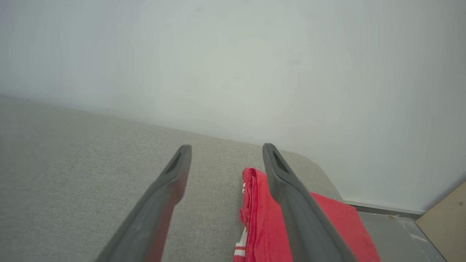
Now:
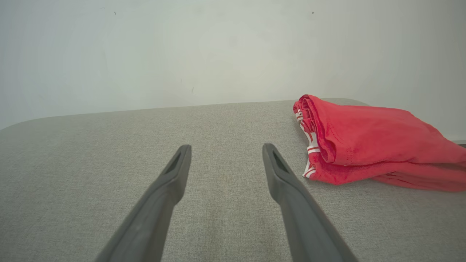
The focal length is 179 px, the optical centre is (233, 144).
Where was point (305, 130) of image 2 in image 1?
[241, 220]
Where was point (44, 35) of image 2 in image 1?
out of view
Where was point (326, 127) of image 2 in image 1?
[259, 233]
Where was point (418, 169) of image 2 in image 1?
out of view
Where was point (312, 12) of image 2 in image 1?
[295, 61]
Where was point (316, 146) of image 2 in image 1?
[244, 247]
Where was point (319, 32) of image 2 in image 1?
[297, 82]
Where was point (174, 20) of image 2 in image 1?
[145, 20]
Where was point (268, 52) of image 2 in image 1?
[242, 87]
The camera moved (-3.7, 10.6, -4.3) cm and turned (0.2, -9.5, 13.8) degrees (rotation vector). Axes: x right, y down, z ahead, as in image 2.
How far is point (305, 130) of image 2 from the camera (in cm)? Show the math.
Match in image 1: (241, 220)
Lens distortion: small
Corrected for the turn = (241, 220) rotated by (-0.2, 9.5, -13.8) degrees = (290, 215)
Shift in y = 215 - 130 = 85 px
Pixels from centre = 215 - 144 = 71 px
Depth = (focal length * move down - pixels from centre * move ahead) / shift = (179 * 10.6 - 71 * (-4.3)) / 85 = (1897.4 - (-305.3)) / 85 = 2202.7 / 85 = 25.9 cm
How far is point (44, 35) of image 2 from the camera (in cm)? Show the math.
Match in image 1: out of view, so can't triangulate
Depth: about 51.8 cm
